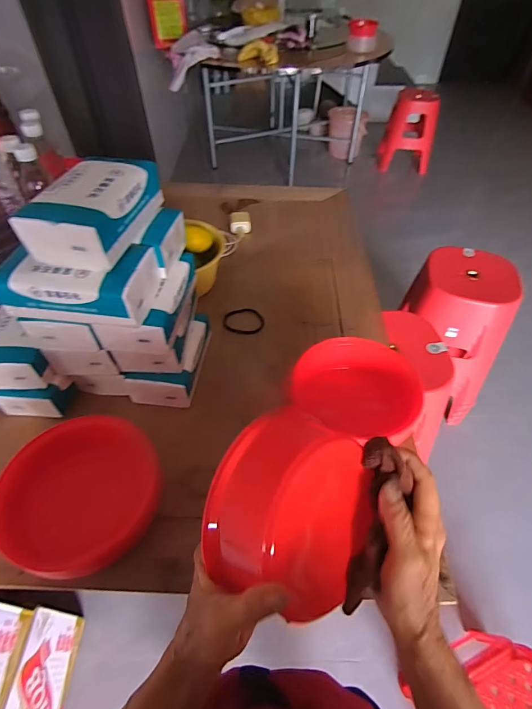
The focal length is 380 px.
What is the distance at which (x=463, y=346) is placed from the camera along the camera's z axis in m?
1.229

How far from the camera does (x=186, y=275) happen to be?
1.722 feet

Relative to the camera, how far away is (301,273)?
2.649 feet

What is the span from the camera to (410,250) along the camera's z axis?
7.710ft

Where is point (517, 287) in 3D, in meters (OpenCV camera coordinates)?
(0.773, -0.207, 1.156)

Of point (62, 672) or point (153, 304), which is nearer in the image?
point (153, 304)

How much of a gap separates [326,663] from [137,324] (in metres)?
1.079

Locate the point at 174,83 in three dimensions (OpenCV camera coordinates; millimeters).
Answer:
(-529, -1579, 2235)

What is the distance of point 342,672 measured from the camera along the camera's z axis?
38.66 inches

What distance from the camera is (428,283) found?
4.003ft

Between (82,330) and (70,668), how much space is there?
109.9 centimetres

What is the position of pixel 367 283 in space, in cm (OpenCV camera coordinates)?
(21.1, -14.8, 78.2)

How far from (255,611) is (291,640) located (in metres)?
1.001

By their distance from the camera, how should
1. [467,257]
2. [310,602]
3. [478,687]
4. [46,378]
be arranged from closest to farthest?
[310,602] < [46,378] < [478,687] < [467,257]

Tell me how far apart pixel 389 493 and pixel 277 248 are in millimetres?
694

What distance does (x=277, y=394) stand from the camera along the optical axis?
587mm

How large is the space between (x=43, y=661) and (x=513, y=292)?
1.611 m

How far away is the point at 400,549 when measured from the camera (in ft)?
0.895

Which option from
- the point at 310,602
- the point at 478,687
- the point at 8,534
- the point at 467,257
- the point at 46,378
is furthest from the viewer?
the point at 467,257

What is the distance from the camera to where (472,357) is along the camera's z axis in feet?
4.158

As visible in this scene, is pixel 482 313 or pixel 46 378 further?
pixel 482 313

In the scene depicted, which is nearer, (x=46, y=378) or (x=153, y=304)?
(x=153, y=304)

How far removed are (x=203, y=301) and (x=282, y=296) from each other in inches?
6.10
